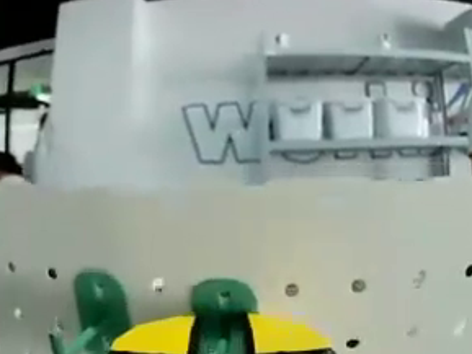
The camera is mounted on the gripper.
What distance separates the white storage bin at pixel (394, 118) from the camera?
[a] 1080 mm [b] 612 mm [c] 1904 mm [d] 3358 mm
c
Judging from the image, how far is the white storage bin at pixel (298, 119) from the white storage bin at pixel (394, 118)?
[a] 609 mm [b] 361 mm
a
